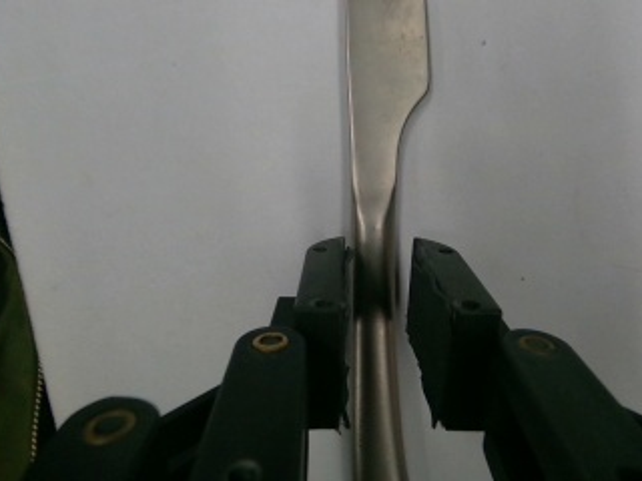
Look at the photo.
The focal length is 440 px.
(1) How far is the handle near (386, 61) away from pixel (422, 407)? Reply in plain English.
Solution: The handle near (386, 61) and pixel (422, 407) are 3.3 inches apart.
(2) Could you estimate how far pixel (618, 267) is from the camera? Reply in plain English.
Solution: The distance from the camera to pixel (618, 267) comes out to 4.5 inches.
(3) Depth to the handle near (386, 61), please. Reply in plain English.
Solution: In this image, the depth of the handle near (386, 61) is roughly 4.3 inches.
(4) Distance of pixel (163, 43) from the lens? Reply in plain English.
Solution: The z-distance from the camera to pixel (163, 43) is 4.4 inches.
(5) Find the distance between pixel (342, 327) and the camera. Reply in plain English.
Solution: From the viewpoint of this photo, pixel (342, 327) is 2.9 inches away.
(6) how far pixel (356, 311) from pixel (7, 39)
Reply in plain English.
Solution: Pixel (356, 311) and pixel (7, 39) are 4.3 inches apart.
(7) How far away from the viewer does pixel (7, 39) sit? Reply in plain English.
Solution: Pixel (7, 39) has a depth from the camera of 4.4 inches.
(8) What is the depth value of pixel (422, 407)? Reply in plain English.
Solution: Pixel (422, 407) sits 3.8 inches from the camera.
